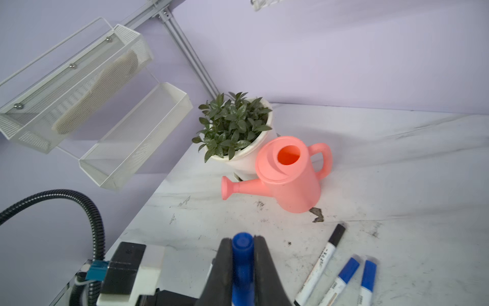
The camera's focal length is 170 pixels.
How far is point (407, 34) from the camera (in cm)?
28.0
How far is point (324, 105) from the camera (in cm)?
48.0
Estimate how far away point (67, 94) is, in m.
0.349
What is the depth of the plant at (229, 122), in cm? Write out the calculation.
Real size ≈ 9.6 cm
Opposite edges: (215, 98), (244, 147)
Size in the image = √((244 - 215)² + (147 - 98)²) = 57 px
Depth = focal length · real size / size in the image = 170 · 9.6 / 57 = 28.6 cm
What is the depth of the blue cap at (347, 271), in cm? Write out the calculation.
Real size ≈ 3.3 cm
Opposite edges: (342, 279), (356, 260)
Size in the image = √((356 - 342)² + (279 - 260)²) = 24 px
Depth = focal length · real size / size in the image = 170 · 3.3 / 24 = 23.4 cm
